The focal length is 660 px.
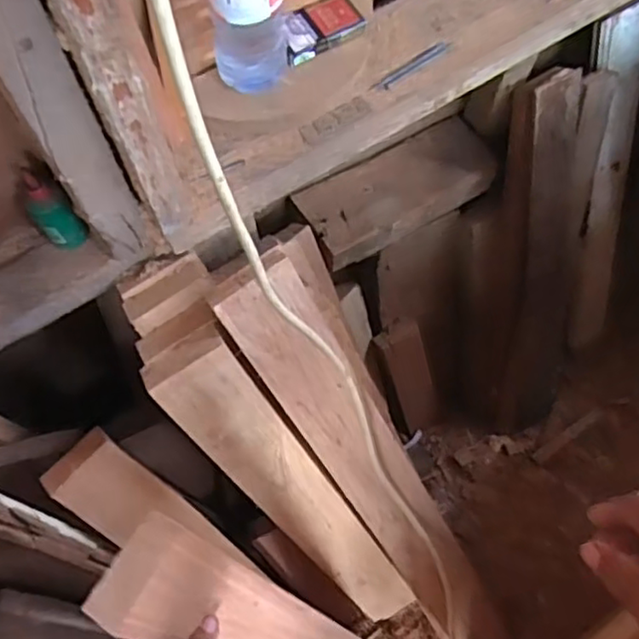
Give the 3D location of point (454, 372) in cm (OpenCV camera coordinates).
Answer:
(25.7, 10.1, 125.2)

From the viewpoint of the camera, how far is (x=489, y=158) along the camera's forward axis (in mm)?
983

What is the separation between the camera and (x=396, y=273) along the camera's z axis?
44.97 inches

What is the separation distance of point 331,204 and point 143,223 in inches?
14.15

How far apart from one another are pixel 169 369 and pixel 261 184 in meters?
0.216

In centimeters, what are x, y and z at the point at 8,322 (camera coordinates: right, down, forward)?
(-32.0, 0.3, 67.8)

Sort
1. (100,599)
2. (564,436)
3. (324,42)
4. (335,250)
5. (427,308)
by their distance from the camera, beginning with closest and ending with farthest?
(100,599)
(324,42)
(335,250)
(427,308)
(564,436)

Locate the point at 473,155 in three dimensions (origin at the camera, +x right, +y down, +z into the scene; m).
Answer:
(0.230, -0.245, 0.982)

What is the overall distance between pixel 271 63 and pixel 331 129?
0.091m

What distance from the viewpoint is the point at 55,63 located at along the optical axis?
443mm

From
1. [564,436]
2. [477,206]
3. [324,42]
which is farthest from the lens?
[564,436]

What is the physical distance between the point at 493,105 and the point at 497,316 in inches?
14.51

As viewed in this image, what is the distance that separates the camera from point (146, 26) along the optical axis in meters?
0.585

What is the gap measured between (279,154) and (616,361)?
104.2cm

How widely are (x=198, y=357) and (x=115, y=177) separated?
0.637 ft

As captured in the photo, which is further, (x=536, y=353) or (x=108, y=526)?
(x=536, y=353)

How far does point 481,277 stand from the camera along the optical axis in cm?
110.2

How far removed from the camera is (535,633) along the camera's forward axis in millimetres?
1235

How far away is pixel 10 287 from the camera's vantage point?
672mm

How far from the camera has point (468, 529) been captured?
130.1 cm

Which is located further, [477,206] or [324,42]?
[477,206]

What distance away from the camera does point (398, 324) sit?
3.721ft

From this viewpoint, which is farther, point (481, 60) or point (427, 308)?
point (427, 308)
